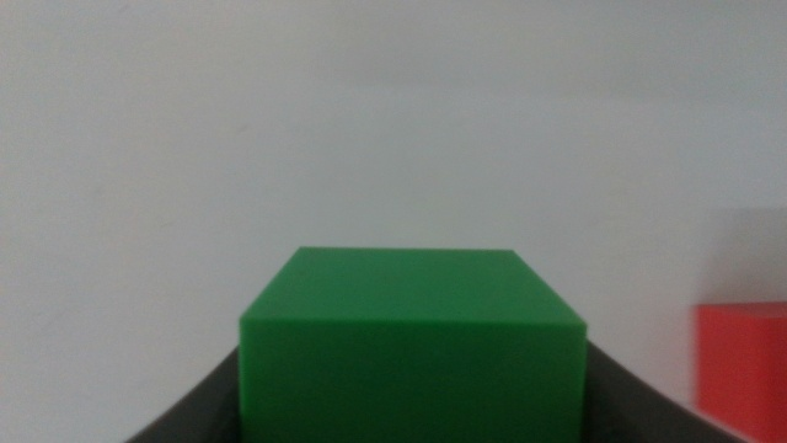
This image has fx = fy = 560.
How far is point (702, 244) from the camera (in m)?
0.265
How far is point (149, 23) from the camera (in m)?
0.271
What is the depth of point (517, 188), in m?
0.267
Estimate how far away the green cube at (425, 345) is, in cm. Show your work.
Real span ≈ 5.4 cm
Opposite edges: (240, 345), (585, 345)
Span in the image = 585 − 240 = 345 px
Depth = focal length × real span / span in the image = 560 × 5.4 / 345 = 8.8 cm
